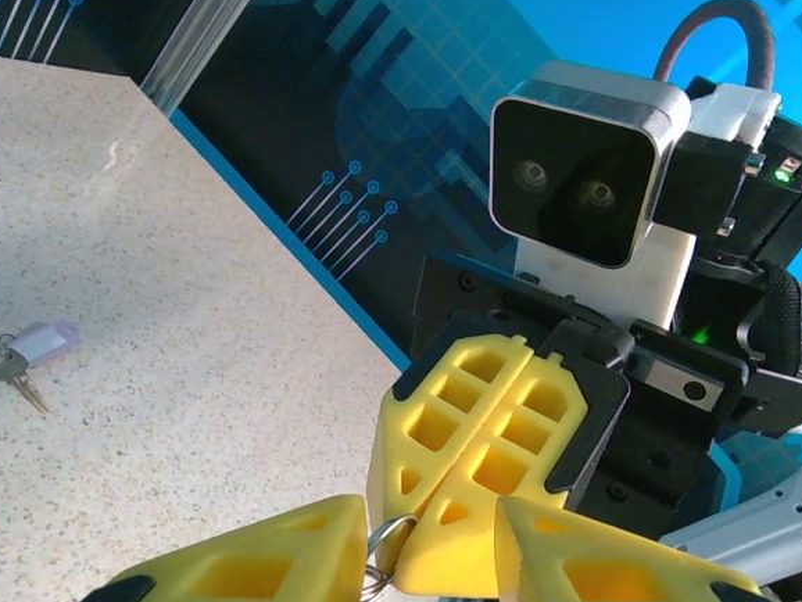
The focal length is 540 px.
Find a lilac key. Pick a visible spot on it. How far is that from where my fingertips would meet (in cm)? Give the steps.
Where the fingertips would meet: pixel (430, 523), depth ≈ 9.3 cm
Lilac key: pixel (39, 343), depth ≈ 37.9 cm
Ahead = object depth - fingertip depth = 37.9 - 9.3 = 28.6 cm
Right of the fingertips ≈ -27.3 cm
Down from the fingertips ≈ -2.1 cm
Distance = √(ahead² + right² + down²) = √(28.6² + (-27.3)² + (-2.1)²) = 39.6 cm
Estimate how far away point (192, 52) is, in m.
0.723
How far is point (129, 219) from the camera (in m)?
0.539
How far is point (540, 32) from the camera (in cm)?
62.9
